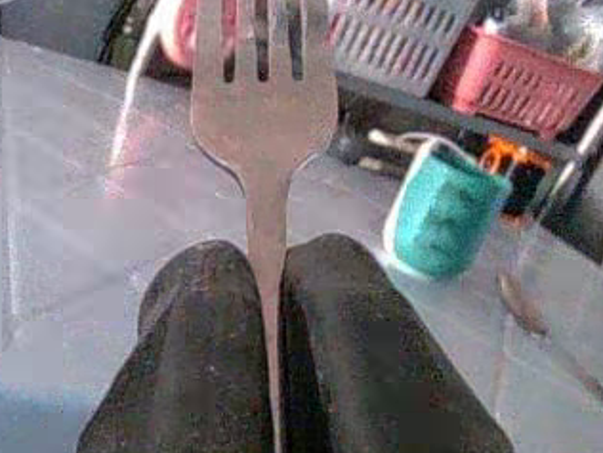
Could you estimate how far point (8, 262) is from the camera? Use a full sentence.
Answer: The distance from the camera to point (8, 262) is 401 mm.
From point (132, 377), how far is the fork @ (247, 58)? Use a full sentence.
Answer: The segment joining point (132, 377) and the fork @ (247, 58) has a length of 71 mm.
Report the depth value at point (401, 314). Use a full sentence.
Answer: The depth at point (401, 314) is 80 mm.
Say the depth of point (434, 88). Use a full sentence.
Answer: The photo places point (434, 88) at a depth of 1229 mm.
